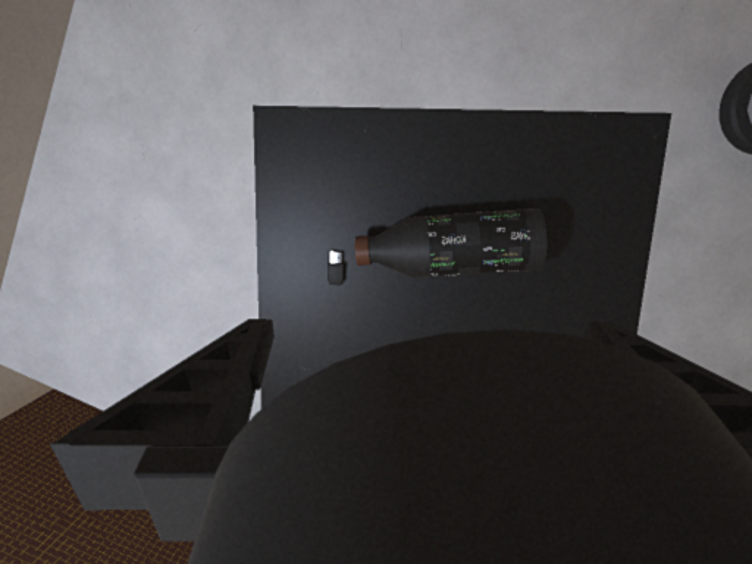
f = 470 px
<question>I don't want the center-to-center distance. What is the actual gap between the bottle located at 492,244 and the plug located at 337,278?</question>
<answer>About 2.2 cm</answer>
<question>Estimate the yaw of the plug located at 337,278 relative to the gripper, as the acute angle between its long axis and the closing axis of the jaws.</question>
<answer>About 88°</answer>
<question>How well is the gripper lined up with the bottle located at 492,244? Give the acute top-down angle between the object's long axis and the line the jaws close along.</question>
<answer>About 5°</answer>
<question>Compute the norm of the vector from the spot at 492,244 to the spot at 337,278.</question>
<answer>About 17.0 cm</answer>
